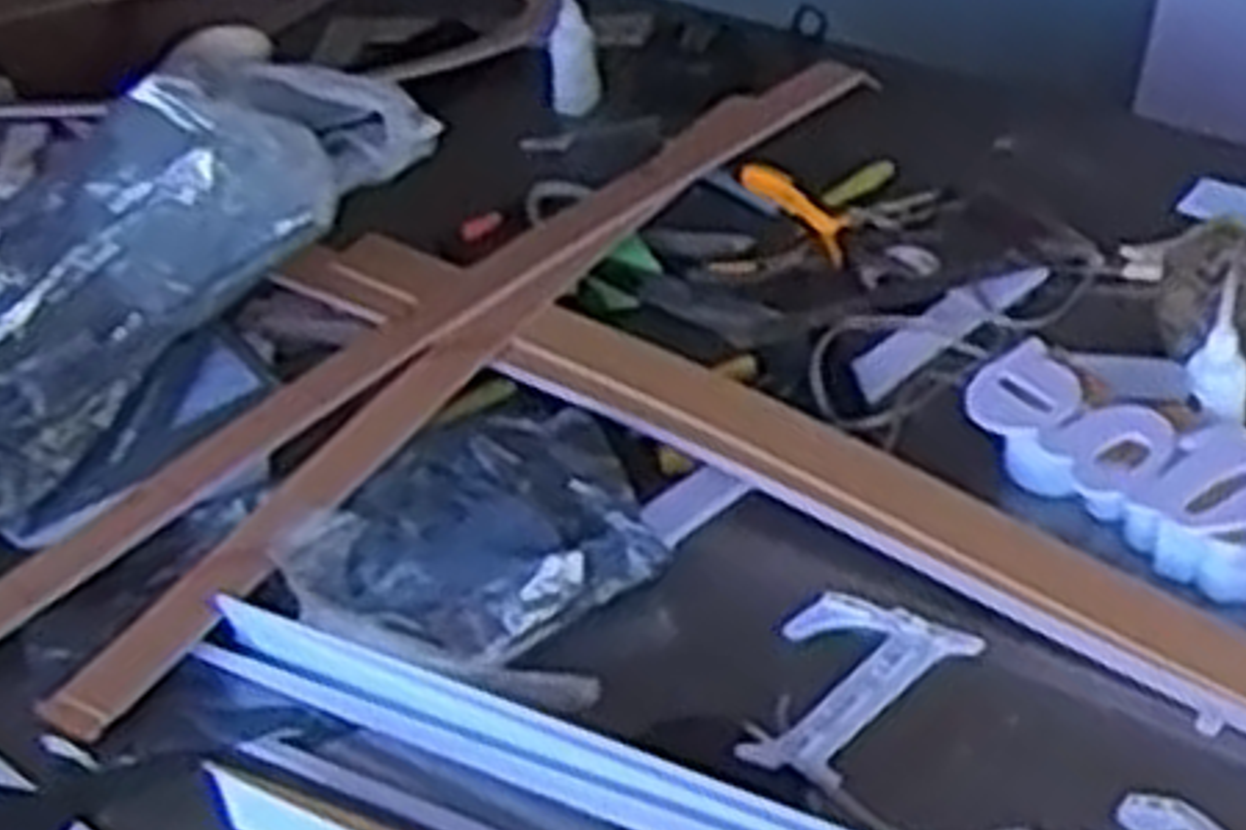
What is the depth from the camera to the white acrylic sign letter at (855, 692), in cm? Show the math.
Edges: (899, 607), (827, 790)
Physical size across the line of sight ≈ 9.9 cm
Apparent size = √((899 − 827)² + (790 − 607)²) = 197 px
Focal length ≈ 2010 px
Depth = focal length × physical size / apparent size = 2010 × 9.9 / 197 = 101.0 cm
